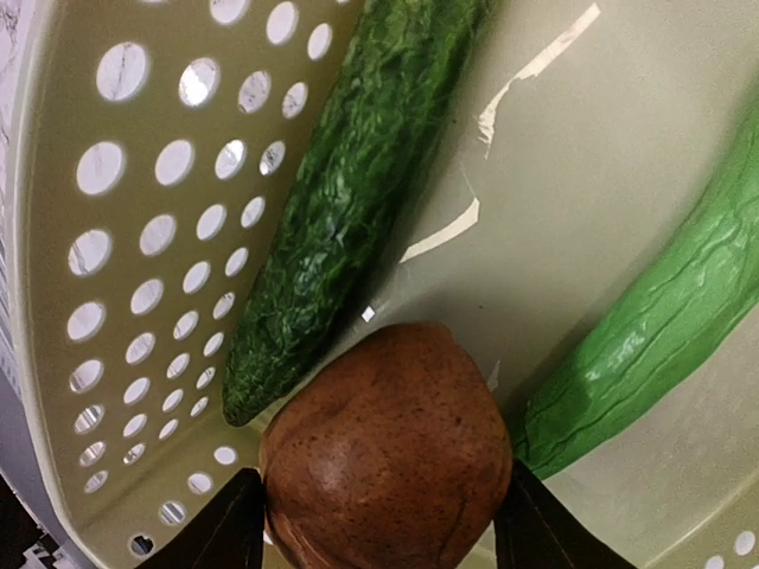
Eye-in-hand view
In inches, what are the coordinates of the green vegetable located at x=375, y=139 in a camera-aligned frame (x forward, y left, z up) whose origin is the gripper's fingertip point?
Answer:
(-0.6, 0.0, 3.1)
